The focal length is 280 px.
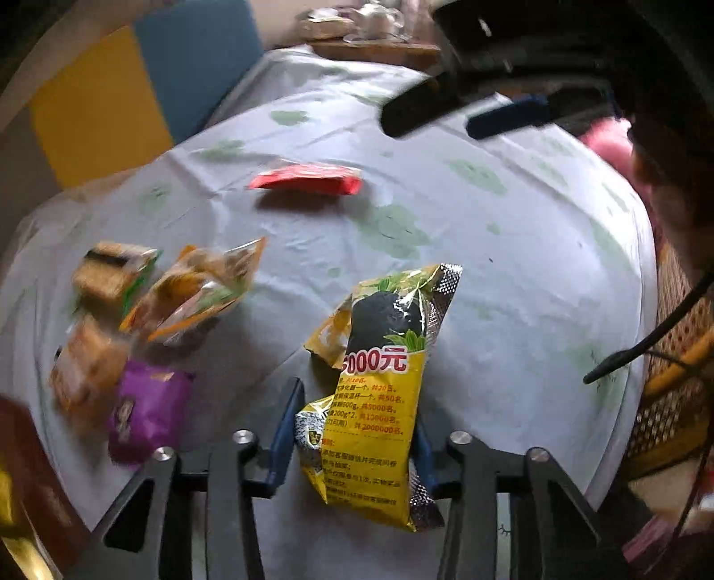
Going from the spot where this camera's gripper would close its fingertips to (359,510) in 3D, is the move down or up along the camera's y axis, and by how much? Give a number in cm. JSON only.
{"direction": "down", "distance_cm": 3.5}

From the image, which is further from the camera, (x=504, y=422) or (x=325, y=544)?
(x=504, y=422)

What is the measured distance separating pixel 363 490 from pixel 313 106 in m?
0.403

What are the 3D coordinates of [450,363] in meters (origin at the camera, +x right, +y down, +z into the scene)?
(0.051, 0.027, 0.133)

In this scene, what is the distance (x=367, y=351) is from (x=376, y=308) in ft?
0.059

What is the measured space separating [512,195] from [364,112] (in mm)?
210

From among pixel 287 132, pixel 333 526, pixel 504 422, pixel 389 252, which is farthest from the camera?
pixel 287 132

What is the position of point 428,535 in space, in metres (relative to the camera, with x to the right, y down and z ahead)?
(0.036, 0.103, 0.091)

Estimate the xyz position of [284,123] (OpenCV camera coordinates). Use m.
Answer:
(-0.080, -0.226, 0.268)

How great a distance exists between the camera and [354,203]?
0.193m

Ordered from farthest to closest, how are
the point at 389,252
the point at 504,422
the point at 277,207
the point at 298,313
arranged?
1. the point at 277,207
2. the point at 389,252
3. the point at 298,313
4. the point at 504,422

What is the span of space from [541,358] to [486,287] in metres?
0.056

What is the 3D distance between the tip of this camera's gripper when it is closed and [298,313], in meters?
0.047

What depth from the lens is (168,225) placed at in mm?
189

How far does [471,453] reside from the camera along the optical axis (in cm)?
6.7

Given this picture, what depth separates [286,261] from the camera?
16.7 centimetres

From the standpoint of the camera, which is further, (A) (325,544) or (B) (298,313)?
(B) (298,313)

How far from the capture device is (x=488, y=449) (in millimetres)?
68

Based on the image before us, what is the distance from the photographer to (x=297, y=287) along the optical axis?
0.516ft

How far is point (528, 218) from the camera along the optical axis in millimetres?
189

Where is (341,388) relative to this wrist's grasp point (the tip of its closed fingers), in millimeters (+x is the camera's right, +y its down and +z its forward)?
(-3, -7, -35)

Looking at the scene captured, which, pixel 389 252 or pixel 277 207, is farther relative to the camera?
pixel 277 207

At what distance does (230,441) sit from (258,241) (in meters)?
0.101

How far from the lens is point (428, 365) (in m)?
0.133

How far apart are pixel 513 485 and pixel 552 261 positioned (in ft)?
0.575

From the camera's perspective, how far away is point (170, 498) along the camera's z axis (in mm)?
47

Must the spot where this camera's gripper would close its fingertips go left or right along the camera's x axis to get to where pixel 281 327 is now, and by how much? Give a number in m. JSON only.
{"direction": "left", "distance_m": 0.037}
